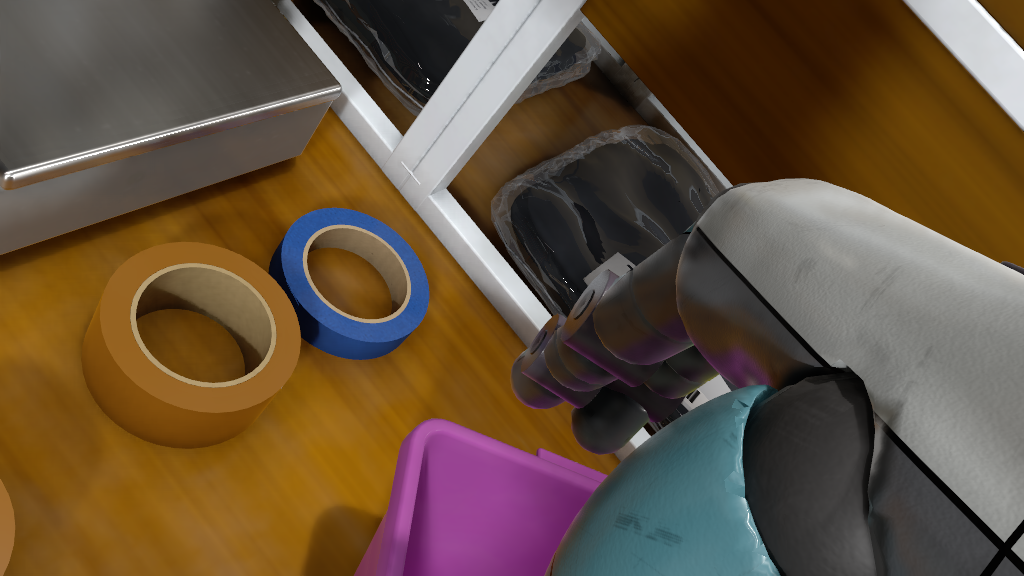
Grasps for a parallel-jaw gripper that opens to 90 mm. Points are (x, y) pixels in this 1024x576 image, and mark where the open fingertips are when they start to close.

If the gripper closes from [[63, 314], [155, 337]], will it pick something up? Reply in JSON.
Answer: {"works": true}

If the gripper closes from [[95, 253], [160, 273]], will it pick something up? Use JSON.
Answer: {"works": false, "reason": "finger_hits_object"}

